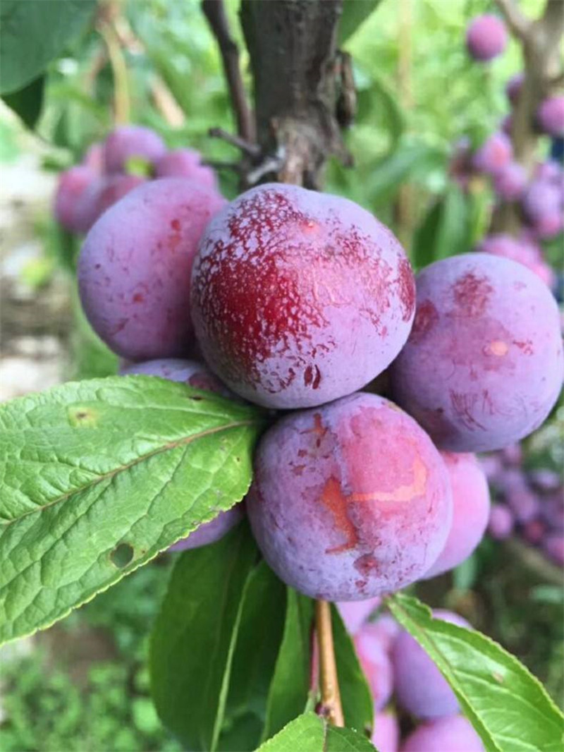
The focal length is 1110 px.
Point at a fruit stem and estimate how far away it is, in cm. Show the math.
Position in the image: (327, 666)
Endpoints: (319, 600), (335, 725)
Size in the image = √((335 − 319)² + (725 − 600)²) = 126 px
Actual size ≈ 2.8 cm
Depth = focal length × actual size ÷ size in the image = 1110 × 2.8 ÷ 126 = 24.7 cm
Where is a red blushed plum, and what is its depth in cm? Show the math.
Position in the image: (299, 297)
Endpoints: (202, 238), (396, 354)
Size in the image = √((396 − 202)² + (354 − 238)²) = 226 px
Actual size ≈ 4.5 cm
Depth = focal length × actual size ÷ size in the image = 1110 × 4.5 ÷ 226 = 22.1 cm
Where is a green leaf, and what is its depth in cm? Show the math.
Position in the image: (291, 665)
Endpoints: (279, 730), (303, 596)
Size in the image = √((303 − 279)² + (730 − 596)²) = 136 px
Actual size ≈ 3.2 cm
Depth = focal length × actual size ÷ size in the image = 1110 × 3.2 ÷ 136 = 26.1 cm
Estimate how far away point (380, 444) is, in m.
0.225
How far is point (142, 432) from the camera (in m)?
0.221
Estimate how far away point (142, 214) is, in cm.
25.1
